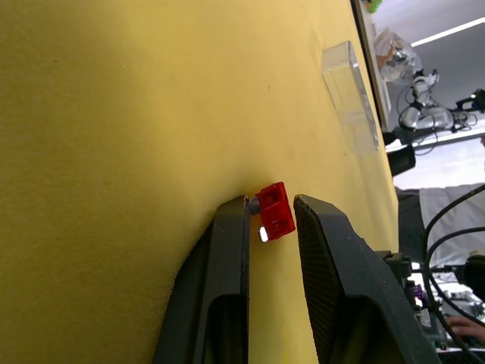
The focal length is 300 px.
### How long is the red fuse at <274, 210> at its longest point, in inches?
0.7in.

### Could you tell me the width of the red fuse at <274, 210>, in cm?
1.0cm.

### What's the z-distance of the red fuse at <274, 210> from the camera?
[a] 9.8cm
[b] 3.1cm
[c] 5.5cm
a

